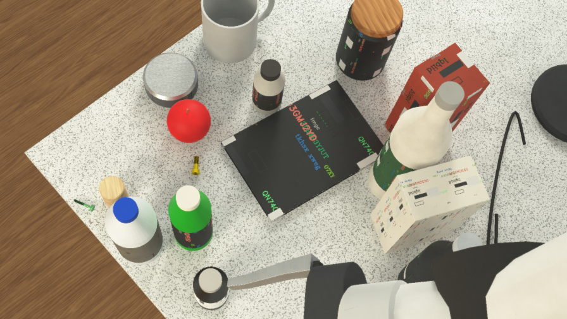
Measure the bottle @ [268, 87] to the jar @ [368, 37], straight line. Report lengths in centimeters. Just about 16.5 cm.
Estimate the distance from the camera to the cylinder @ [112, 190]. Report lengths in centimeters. 96.2 cm or so.
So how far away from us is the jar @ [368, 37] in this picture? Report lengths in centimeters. Maybe 99.8 cm.
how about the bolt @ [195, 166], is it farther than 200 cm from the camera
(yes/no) No.
